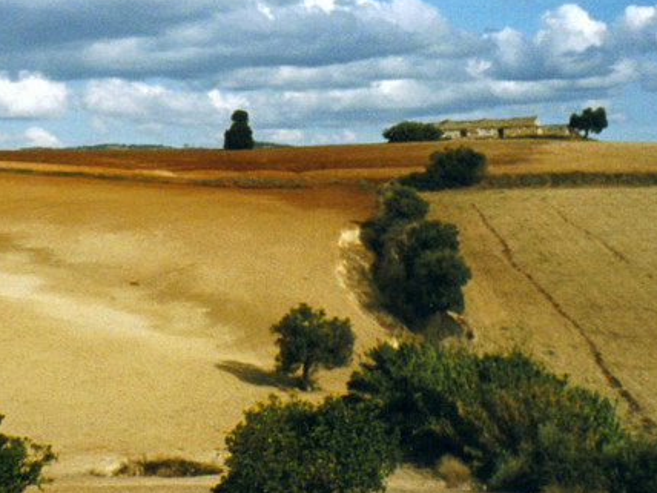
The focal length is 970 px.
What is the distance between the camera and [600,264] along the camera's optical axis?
157 feet

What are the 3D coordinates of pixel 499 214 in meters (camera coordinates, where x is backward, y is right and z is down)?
(-55.77, 9.40, -1.84)

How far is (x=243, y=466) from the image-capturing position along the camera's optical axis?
15.8 meters

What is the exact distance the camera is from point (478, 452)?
26.6 meters

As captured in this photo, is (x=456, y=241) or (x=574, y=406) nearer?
(x=574, y=406)

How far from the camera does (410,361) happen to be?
30.4 metres

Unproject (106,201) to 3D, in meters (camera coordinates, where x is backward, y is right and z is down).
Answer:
(-54.33, -12.63, -2.52)

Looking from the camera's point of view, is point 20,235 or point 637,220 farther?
point 637,220

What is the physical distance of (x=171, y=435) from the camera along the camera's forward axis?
2705cm

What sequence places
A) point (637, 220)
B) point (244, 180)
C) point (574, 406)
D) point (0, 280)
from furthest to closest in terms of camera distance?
point (244, 180) > point (637, 220) > point (0, 280) > point (574, 406)

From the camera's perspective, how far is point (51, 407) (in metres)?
27.7

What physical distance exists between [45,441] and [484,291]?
80.7ft

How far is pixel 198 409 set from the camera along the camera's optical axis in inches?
1152

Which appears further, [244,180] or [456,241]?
[244,180]

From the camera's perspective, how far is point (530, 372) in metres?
29.8

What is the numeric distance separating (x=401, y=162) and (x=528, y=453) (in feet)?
174

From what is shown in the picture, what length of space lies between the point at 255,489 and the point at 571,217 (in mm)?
42615

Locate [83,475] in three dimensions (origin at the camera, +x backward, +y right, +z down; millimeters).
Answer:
(-23918, -6092, 5689)

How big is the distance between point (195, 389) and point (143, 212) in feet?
75.1

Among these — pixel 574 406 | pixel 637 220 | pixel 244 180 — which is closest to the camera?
pixel 574 406

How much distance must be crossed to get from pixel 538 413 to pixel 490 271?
21.4 m

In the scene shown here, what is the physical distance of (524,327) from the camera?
41.4 meters

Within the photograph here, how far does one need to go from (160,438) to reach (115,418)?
1.80 m
